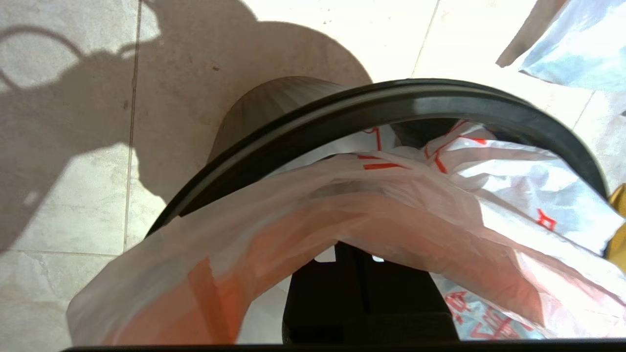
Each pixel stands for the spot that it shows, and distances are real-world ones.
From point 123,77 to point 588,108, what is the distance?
63.3cm

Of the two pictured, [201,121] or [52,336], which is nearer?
[201,121]

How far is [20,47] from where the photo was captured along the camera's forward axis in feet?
0.96

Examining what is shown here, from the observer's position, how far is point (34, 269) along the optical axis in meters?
0.38

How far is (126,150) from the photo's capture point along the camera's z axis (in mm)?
350

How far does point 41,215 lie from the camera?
0.36 metres

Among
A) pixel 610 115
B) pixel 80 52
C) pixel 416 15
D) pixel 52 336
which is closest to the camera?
pixel 80 52

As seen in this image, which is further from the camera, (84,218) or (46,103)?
(84,218)

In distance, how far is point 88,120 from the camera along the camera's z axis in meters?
0.33

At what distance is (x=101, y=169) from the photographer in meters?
0.35

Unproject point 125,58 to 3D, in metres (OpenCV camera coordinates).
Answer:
(-0.188, -0.123, 0.315)

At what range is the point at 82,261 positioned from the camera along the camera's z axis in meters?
0.39

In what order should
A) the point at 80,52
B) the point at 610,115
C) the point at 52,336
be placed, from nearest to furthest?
the point at 80,52
the point at 52,336
the point at 610,115

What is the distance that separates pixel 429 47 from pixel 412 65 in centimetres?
2.9

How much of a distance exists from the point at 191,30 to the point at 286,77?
0.348 ft

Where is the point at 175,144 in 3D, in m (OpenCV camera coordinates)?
(-0.158, -0.042, 0.361)

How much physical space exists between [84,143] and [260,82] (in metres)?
0.20

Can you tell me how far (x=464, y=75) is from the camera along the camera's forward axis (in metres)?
0.41

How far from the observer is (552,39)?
37.4 centimetres

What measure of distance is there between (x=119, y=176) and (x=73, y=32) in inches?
5.89

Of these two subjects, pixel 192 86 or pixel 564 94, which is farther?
pixel 564 94

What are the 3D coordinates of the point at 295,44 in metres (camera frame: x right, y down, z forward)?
(-0.020, -0.151, 0.346)

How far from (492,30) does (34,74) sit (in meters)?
0.51
